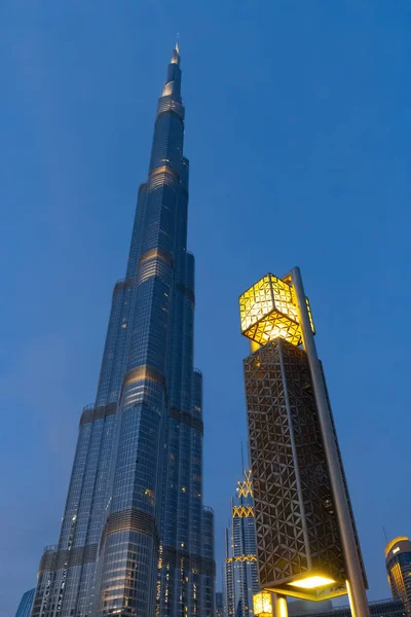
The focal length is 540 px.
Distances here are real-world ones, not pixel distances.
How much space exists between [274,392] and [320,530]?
1178cm

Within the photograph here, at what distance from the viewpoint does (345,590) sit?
38.1m

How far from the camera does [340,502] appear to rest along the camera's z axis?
128 ft

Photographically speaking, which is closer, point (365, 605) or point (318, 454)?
point (365, 605)

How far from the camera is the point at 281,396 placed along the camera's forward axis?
45.4 m

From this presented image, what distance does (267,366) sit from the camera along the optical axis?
48.0m

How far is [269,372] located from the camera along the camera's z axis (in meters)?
47.5

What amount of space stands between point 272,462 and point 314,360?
365 inches

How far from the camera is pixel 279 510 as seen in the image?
40625 millimetres

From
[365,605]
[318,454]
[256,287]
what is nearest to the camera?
[365,605]

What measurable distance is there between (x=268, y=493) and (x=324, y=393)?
9.16 m

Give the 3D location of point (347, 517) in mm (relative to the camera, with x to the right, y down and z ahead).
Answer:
(10208, 14999, 38500)

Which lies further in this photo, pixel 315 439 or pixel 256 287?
pixel 256 287

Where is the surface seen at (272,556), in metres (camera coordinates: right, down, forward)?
(4.91, 18.12, 39.19)

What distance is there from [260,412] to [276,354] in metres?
5.32

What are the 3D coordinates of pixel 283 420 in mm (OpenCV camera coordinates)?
(6373, 9159, 44094)

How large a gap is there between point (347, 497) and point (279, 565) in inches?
279

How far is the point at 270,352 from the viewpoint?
48219 millimetres

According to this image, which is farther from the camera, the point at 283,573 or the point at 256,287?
the point at 256,287

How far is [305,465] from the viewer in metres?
41.4

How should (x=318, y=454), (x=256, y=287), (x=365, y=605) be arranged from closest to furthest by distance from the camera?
(x=365, y=605), (x=318, y=454), (x=256, y=287)

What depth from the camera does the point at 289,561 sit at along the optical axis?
124 feet

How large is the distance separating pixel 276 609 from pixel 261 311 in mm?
23985
